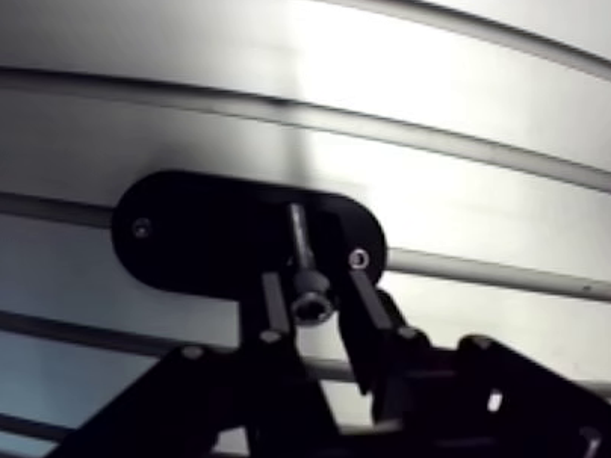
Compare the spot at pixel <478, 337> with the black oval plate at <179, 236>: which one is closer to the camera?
the spot at pixel <478, 337>
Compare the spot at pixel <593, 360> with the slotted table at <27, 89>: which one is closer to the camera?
the slotted table at <27, 89>
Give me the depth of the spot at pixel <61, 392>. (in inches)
8.8in
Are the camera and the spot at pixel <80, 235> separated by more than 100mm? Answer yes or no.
yes
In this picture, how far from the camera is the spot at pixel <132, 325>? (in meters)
0.223m
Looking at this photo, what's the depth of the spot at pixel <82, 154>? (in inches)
8.2in
